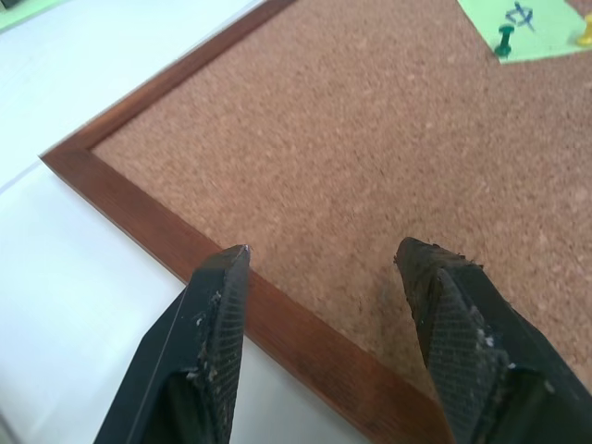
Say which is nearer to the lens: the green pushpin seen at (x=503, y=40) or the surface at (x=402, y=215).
Should be the surface at (x=402, y=215).
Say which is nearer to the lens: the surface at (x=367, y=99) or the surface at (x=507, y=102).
Should be the surface at (x=507, y=102).
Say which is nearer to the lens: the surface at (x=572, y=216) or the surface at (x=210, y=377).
Should be the surface at (x=210, y=377).
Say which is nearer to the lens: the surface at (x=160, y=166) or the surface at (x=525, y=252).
Should be the surface at (x=525, y=252).
